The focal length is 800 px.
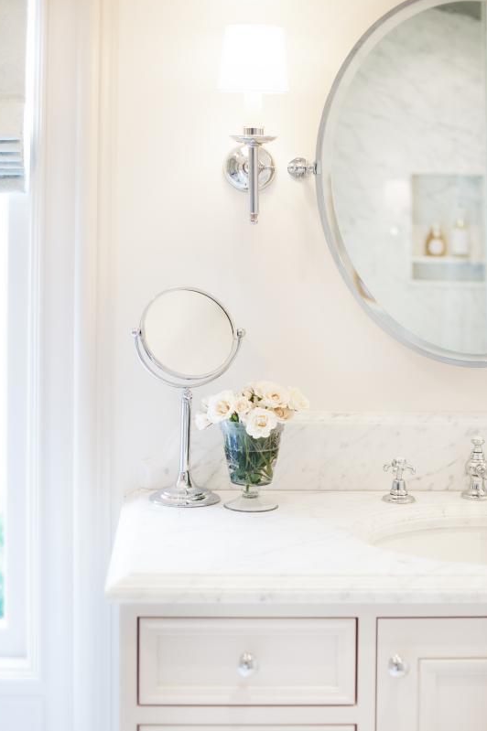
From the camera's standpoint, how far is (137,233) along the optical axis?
1.62 meters

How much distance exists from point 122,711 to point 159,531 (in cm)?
29

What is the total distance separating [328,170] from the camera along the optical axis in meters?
1.61

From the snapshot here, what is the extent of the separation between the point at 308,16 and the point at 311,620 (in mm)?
1184

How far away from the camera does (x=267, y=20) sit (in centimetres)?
163

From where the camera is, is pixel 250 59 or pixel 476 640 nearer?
pixel 476 640

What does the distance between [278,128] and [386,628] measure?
1006 millimetres

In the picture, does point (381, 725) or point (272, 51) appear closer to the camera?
point (381, 725)

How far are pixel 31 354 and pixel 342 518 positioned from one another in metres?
0.72

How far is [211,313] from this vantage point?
1.59m

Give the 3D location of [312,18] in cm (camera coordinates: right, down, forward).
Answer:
(14, -70, 163)

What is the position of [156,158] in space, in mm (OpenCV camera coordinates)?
(-176, -417, 1618)

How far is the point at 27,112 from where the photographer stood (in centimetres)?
162

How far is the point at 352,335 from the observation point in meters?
1.64

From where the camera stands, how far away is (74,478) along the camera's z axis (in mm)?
1623

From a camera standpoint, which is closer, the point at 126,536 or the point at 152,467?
the point at 126,536

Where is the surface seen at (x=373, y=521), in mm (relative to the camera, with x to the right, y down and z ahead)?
(231, 278, 1412)

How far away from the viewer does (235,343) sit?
154cm

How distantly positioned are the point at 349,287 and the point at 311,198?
7.8 inches

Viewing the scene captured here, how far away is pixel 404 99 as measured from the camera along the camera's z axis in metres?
1.62

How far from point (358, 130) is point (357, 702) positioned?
108 cm
